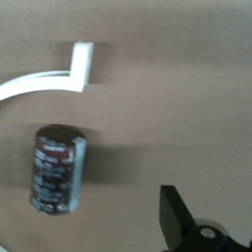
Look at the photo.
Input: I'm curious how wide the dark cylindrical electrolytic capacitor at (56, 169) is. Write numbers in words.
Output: Three centimetres
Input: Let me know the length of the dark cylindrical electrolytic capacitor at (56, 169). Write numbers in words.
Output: Five centimetres
